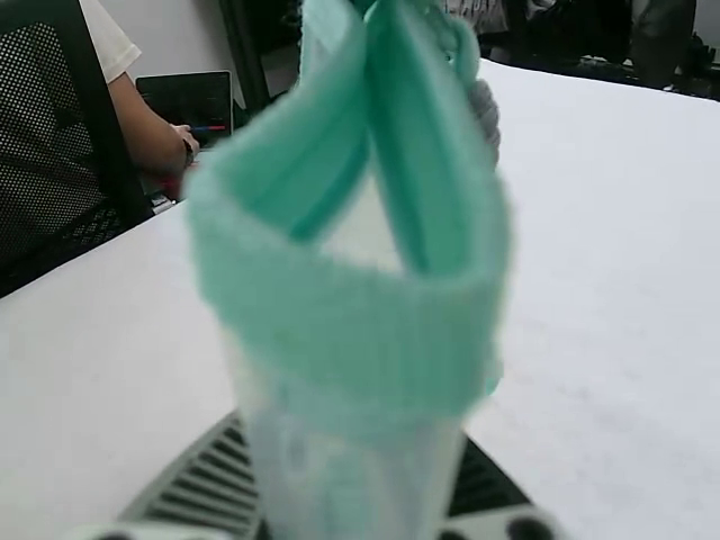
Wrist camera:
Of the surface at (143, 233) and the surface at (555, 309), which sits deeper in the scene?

the surface at (143, 233)

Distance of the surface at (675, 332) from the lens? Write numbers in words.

thirty centimetres

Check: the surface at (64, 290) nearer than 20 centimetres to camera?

nope

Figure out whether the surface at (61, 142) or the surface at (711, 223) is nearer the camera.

the surface at (711, 223)

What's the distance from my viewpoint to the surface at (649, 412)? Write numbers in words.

twenty-six centimetres

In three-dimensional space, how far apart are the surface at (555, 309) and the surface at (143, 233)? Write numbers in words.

thirty-three centimetres

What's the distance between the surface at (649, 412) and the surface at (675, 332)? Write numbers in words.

seven centimetres

